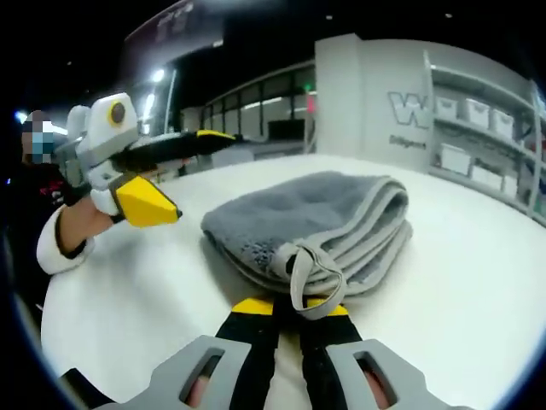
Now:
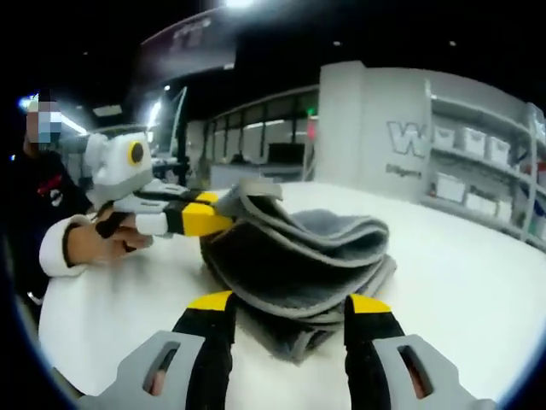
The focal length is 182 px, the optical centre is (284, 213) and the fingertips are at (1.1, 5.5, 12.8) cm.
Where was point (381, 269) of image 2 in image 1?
[398, 236]
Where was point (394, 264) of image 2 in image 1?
[411, 231]
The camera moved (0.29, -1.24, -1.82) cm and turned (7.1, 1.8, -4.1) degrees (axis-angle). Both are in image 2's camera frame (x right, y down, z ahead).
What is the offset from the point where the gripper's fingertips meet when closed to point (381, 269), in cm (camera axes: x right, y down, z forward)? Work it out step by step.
Same point in image 1: (398, 236)
Lens distortion: too large to triangulate
Depth ≈ 17.9 cm
Right of the camera ≈ 11.1 cm
Down from the camera ≈ 6.4 cm
Offset = (right, down, depth) - fingertips = (11.1, 6.4, 17.9) - (1.1, 5.5, 12.8) = (10.0, 0.9, 5.1) cm
Between the fingers? no
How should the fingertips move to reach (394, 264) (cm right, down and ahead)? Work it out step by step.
Same point in image 1: (411, 231)
Lens distortion: too large to triangulate
Depth ≈ 19.7 cm
Right of the camera ≈ 14.3 cm
Down from the camera ≈ 6.6 cm
Offset = (right, down, depth) - fingertips = (14.3, 6.6, 19.7) - (1.1, 5.5, 12.8) = (13.2, 1.1, 6.9) cm
Between the fingers? no
